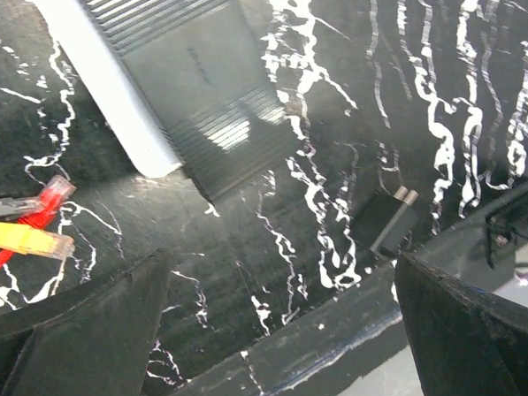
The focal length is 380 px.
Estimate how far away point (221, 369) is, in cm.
32.6
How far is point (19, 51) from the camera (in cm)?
19.5
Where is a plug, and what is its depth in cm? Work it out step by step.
Pixel: (386, 219)
Edge pixels: (369, 248), (404, 187)
Apparent span = sqrt((404 - 369)^2 + (248 - 187)^2) = 70 px
Real span: about 6.5 cm
Depth = focal length * real span / apparent span = 380 * 6.5 / 70 = 35.3 cm
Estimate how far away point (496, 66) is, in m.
0.35
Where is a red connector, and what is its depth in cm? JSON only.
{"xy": [57, 190], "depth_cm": 21.5}
